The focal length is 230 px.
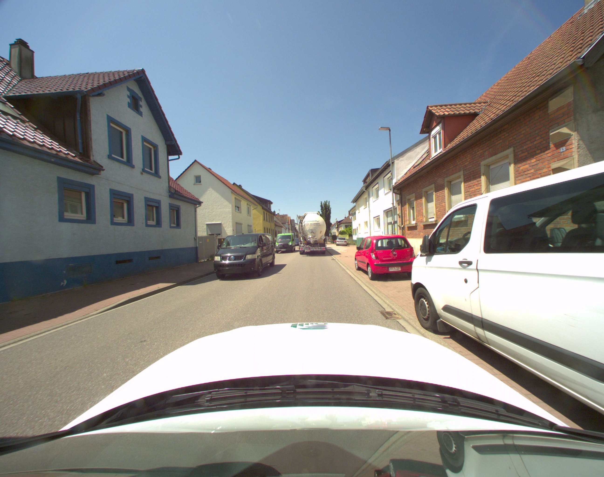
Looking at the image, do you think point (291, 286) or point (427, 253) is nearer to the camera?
point (427, 253)

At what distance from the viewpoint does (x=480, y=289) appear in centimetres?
238

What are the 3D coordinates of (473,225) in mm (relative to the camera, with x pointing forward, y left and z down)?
(2472, -1825, -128)

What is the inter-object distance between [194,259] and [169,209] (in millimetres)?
4036

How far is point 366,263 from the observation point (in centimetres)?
819

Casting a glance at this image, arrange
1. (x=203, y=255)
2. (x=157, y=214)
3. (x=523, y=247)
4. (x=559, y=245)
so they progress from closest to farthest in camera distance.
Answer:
1. (x=559, y=245)
2. (x=523, y=247)
3. (x=157, y=214)
4. (x=203, y=255)

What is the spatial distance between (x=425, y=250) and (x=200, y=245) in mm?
17059

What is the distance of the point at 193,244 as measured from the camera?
15.8 meters

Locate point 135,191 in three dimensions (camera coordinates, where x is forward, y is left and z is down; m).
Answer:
(10.76, 8.13, -2.14)

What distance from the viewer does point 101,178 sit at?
356 inches

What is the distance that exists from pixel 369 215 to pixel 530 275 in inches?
844

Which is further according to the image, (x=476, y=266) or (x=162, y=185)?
(x=162, y=185)

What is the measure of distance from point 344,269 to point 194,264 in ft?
33.0

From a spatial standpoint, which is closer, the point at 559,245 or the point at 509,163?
the point at 559,245

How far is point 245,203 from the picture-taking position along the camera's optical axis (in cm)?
2887

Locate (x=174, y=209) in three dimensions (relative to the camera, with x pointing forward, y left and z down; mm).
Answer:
(13894, 8125, -1673)

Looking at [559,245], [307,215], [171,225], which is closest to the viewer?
[559,245]

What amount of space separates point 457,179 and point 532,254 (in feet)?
28.2

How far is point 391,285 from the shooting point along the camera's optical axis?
22.4ft

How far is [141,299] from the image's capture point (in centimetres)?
659

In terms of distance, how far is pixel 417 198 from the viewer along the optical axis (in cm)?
1231

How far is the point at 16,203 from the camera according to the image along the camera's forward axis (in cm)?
203

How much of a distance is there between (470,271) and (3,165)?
15.3ft
